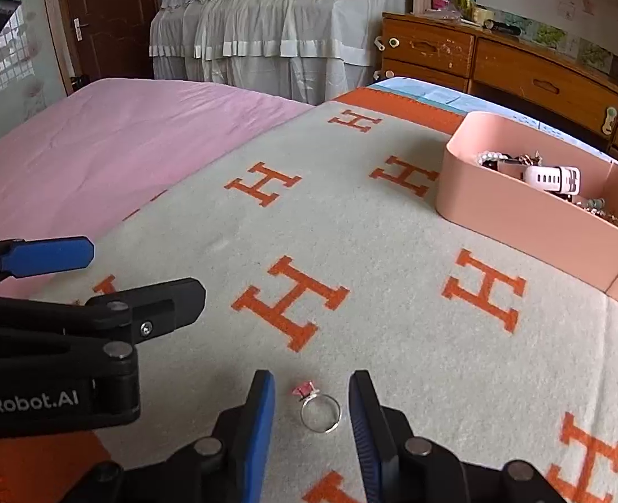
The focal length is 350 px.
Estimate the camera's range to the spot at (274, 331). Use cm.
16 cm

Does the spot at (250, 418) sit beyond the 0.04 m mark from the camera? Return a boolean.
true

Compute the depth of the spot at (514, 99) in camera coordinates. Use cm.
90 cm

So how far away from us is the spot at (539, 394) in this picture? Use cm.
13 cm

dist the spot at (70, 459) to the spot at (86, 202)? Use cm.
52 cm

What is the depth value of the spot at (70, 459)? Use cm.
11 cm

